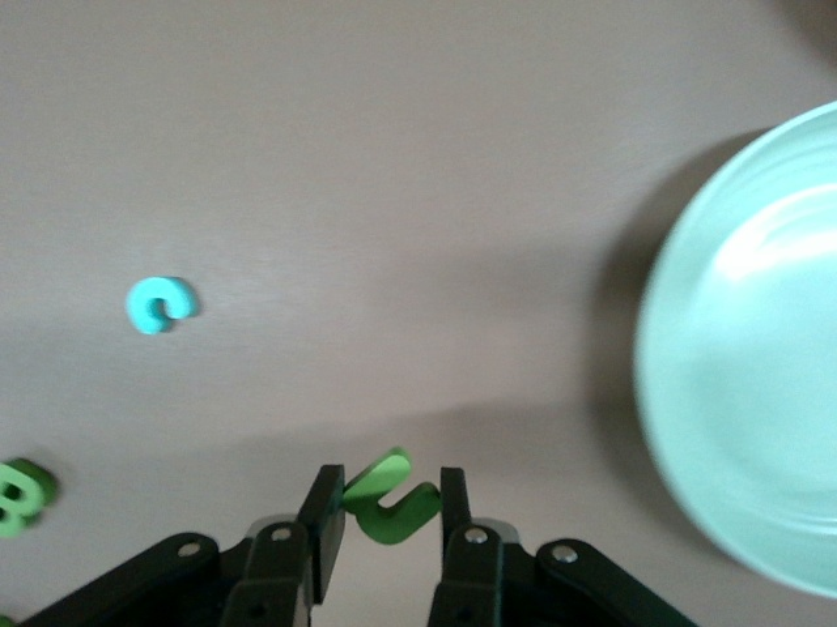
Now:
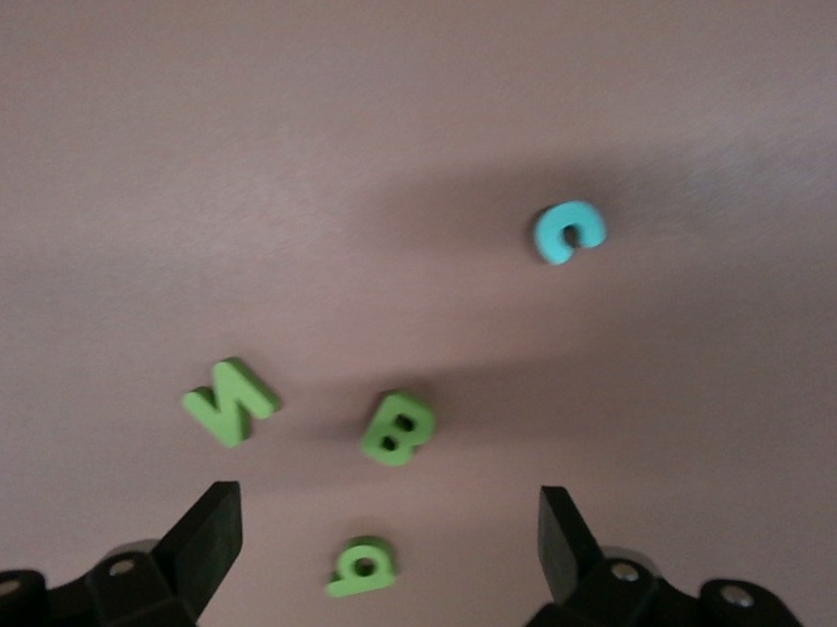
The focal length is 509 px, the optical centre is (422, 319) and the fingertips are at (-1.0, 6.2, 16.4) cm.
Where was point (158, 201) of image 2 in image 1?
out of view
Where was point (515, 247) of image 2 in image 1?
[113, 317]
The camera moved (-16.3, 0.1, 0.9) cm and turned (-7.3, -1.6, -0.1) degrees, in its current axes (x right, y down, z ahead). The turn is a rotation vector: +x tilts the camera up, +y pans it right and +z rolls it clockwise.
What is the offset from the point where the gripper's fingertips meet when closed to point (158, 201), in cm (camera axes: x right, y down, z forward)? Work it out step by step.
Same point in image 1: out of view, so can't triangulate
Depth by eye ≈ 21.0 cm
Right of the camera = (x - centre x) · depth / focal length = (158 - 422) · 21.0 / 509 = -10.9 cm
Down from the camera = (y - centre y) · depth / focal length = (201 - 319) · 21.0 / 509 = -4.9 cm
Offset = (right, down, depth) - fingertips = (-10.9, -4.9, 21.0) - (-1.0, 6.2, 16.4) = (-9.9, -11.1, 4.6) cm
Would closing now pinch that exact spot? no
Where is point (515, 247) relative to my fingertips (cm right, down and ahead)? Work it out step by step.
Same point in image 1: (113, 317)
Lens distortion: small
Without the rotation = (113, 317) rotated by (7.3, 1.6, 0.1) degrees = (130, 252)
Parallax in x = 130 - 515 = -385 px
Pixels from centre = 130 - 422 = -292 px
Depth = (focal length · move right - pixels from centre · move ahead) / parallax = (509 · (-16.3) - (-292) · 0.9) / (-385) = (-8296.7 - (-262.8)) / (-385) = -8033.9 / (-385) = 20.9 cm
Right of the camera = (x - centre x) · depth / focal length = (515 - 422) · 20.9 / 509 = 3.8 cm
Down from the camera = (y - centre y) · depth / focal length = (247 - 319) · 20.9 / 509 = -3.0 cm
Offset = (right, down, depth) - fingertips = (3.8, -3.0, 20.9) - (-1.0, 6.2, 16.4) = (4.8, -9.2, 4.5) cm
Would closing now pinch that exact spot? no
